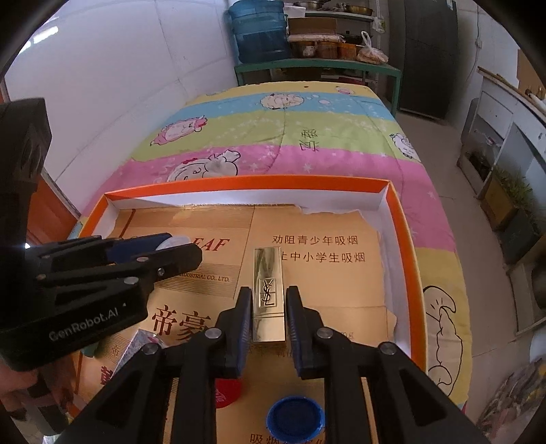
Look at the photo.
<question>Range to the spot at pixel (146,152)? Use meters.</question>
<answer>Close to 0.300m.</answer>
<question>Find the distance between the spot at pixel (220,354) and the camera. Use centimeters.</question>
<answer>That's 6.7cm.</answer>
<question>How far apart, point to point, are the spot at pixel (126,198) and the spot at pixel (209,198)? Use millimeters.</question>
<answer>About 108mm.</answer>
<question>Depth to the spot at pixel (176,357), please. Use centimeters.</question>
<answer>It's about 6.4cm away.</answer>
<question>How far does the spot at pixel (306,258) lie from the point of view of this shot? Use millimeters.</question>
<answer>Depth: 145mm.</answer>
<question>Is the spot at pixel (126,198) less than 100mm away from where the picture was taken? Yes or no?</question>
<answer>no</answer>
